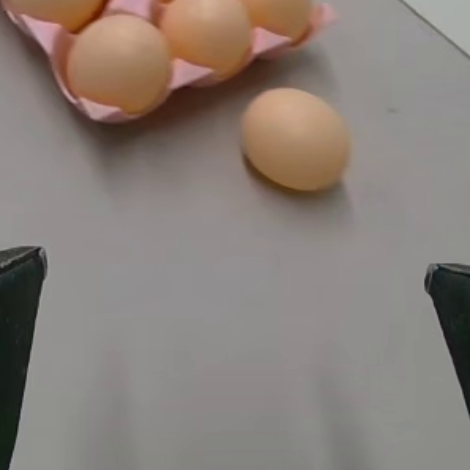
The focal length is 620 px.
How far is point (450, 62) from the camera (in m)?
0.345
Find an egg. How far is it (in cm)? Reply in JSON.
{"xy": [289, 128], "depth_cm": 25.5}
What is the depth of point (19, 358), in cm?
8.9
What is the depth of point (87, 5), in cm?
26.3
